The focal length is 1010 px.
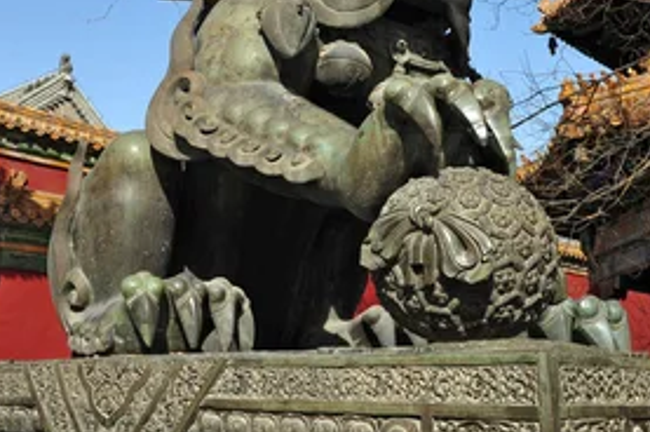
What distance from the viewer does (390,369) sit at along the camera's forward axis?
1.52 metres

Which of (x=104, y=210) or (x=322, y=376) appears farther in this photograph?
(x=104, y=210)

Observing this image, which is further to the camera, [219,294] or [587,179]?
[587,179]

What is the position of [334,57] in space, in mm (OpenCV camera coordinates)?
(21, -352, 2233)

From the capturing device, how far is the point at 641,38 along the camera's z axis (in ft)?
39.9

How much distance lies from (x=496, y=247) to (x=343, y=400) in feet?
1.09

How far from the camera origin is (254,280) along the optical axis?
8.17 ft

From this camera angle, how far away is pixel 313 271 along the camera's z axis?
2523mm

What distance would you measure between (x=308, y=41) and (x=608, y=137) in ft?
24.1

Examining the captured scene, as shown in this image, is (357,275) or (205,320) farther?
(357,275)

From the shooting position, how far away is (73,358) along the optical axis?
2.29 metres

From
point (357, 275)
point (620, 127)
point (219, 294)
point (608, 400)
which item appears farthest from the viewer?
point (620, 127)

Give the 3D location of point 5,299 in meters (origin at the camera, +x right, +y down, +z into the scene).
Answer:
(-3.07, 0.80, 9.69)

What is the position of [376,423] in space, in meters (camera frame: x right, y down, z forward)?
(0.07, 0.30, 1.53)

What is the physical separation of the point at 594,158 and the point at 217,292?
7007mm

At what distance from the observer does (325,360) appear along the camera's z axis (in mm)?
1608

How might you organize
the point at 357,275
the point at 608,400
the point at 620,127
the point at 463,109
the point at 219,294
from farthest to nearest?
1. the point at 620,127
2. the point at 357,275
3. the point at 219,294
4. the point at 463,109
5. the point at 608,400

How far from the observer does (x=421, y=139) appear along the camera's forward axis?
1808mm

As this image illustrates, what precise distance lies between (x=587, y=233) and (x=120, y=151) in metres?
11.7

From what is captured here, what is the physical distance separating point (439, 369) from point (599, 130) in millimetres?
7921

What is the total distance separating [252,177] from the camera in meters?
2.03

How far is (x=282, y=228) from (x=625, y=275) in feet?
35.8

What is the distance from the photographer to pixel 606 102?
9.36 meters
